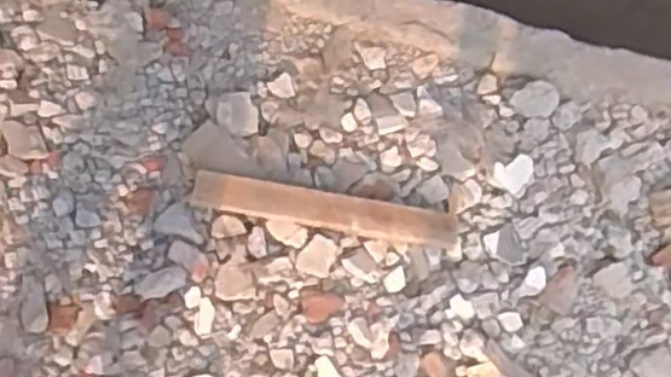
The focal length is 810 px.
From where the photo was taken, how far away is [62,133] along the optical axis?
1289 mm

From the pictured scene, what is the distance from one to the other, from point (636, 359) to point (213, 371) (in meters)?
0.690

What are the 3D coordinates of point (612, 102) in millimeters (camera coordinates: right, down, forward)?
(507, -161, 1494)

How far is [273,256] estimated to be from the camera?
1308 mm

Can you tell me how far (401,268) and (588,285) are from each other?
0.324 m

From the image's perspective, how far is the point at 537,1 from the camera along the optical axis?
79.31 inches

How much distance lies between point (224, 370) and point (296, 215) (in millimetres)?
263

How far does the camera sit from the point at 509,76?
148.9 cm

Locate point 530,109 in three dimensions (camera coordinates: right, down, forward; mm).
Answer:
(348, -144, 1454)

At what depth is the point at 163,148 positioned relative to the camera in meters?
1.325

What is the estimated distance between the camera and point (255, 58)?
1.432 m

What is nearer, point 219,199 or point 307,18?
point 219,199

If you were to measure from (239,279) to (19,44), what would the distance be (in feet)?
1.749

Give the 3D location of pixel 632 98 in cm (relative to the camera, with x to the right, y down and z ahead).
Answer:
(54.6, -16.8, 149.7)

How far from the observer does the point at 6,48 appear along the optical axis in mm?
1294

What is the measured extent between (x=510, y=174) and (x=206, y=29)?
0.600m

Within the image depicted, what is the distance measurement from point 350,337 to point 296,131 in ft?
1.159

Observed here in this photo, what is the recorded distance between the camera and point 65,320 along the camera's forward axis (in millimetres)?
1199

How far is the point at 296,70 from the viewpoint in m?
1.431
